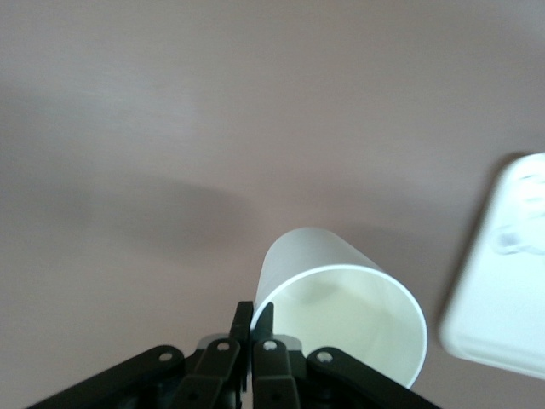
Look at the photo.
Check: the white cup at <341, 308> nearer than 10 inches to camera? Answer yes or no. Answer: yes
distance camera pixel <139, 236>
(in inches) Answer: 13.0 inches
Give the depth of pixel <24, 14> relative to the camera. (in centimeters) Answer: 29.3 centimeters
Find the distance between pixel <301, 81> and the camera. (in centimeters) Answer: 30.8 centimeters
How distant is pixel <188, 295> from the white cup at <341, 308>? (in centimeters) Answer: 18.6 centimeters
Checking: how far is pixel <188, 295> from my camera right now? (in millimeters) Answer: 341 millimeters
